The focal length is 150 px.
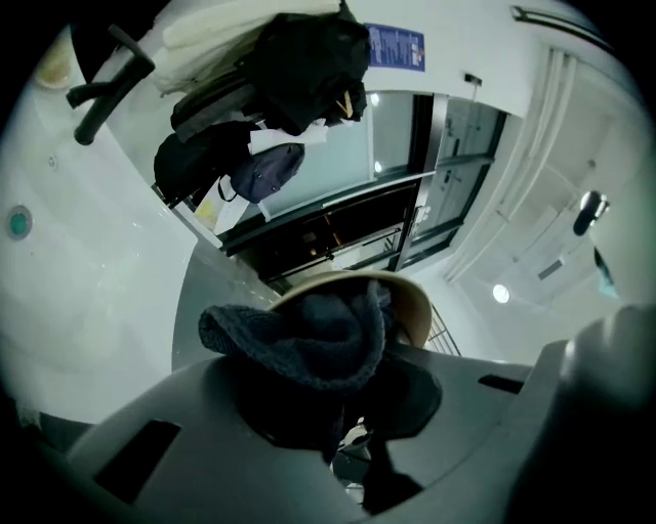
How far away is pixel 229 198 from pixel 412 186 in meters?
1.937

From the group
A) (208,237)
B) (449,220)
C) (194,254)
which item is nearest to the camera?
(194,254)

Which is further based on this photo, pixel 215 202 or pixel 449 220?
pixel 449 220

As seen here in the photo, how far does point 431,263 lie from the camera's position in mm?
3641

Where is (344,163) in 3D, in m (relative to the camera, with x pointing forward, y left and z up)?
(1.350, -0.127, 0.929)

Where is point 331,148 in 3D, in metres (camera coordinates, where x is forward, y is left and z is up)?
(1.198, 0.001, 0.978)

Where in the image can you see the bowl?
(416, 302)

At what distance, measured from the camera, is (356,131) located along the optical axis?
112.6cm

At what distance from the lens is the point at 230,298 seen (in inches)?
56.29

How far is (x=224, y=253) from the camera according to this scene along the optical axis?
159.7 cm

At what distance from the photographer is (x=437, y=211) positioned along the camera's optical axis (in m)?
2.598

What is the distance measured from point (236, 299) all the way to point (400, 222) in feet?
8.102

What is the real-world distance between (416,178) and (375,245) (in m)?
1.223

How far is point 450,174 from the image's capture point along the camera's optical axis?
193.5 cm

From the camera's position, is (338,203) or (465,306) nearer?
(338,203)

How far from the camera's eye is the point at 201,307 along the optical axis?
1017 millimetres

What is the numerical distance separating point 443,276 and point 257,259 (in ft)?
17.576

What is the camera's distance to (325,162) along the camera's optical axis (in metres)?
1.282

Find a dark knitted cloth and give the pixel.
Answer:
(309, 338)
